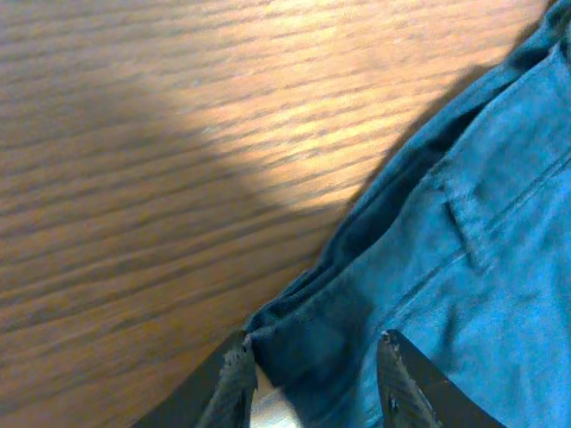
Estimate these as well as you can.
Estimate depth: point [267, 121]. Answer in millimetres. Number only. 134
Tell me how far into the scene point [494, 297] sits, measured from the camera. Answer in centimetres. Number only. 13.5
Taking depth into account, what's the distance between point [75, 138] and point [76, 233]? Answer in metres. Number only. 0.028
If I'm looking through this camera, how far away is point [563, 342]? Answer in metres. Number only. 0.138
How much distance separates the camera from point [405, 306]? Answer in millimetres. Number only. 126
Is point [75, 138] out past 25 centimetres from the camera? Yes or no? No
